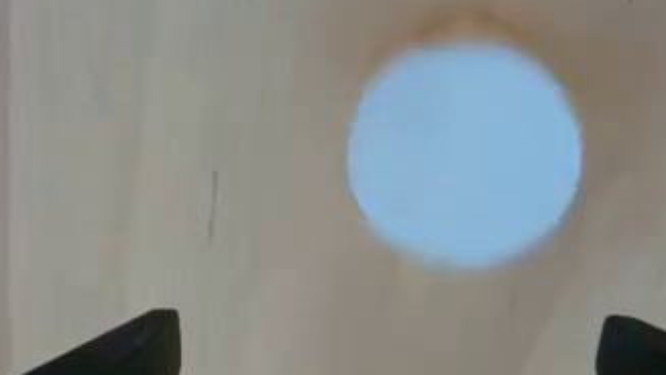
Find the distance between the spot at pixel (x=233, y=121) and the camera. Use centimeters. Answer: I'd estimate 20.5 centimeters.
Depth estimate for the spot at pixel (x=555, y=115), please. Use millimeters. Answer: 120 millimeters.
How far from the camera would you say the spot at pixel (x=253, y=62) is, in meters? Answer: About 0.197 meters.
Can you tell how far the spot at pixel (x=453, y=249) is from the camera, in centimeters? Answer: The depth is 13.3 centimeters.
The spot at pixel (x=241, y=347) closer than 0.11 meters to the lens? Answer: no
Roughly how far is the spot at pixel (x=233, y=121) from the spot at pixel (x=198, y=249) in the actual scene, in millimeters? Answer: Best guess: 49 millimeters.
